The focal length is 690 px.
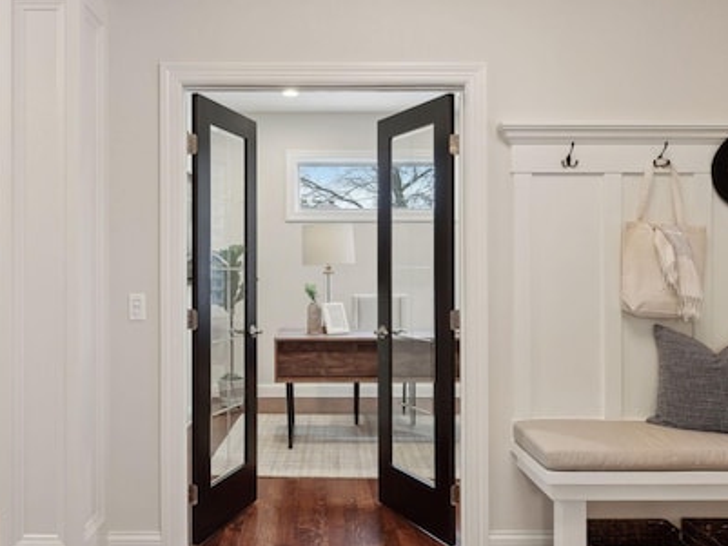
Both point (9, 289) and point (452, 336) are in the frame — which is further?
point (452, 336)

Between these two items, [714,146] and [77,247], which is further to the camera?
[714,146]

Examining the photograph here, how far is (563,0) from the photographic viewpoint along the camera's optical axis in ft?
9.87

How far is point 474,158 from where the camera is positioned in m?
2.97

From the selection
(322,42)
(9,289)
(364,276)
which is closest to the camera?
(9,289)

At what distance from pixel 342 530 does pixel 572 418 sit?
3.93ft

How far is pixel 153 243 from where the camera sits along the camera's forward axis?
2.88m

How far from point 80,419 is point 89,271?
1.91 ft

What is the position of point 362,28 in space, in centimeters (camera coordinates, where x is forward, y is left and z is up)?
(295, 1, 105)

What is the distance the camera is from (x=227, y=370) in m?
3.43

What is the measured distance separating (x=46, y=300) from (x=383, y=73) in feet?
5.44

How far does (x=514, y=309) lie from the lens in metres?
2.99

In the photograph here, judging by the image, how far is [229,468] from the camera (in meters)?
3.41

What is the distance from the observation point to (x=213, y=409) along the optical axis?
10.7ft

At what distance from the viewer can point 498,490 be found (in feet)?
9.85

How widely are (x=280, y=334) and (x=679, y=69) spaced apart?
2990mm

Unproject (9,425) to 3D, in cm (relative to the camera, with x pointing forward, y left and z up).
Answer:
(249, 133, -57)

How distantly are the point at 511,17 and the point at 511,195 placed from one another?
763mm

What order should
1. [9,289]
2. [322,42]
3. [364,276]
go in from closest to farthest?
[9,289]
[322,42]
[364,276]

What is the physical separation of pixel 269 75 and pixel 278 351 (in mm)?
2302

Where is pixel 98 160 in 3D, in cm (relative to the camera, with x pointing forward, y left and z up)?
(276, 109, 46)

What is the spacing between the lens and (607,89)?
3.02 metres

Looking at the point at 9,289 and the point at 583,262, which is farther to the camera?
the point at 583,262
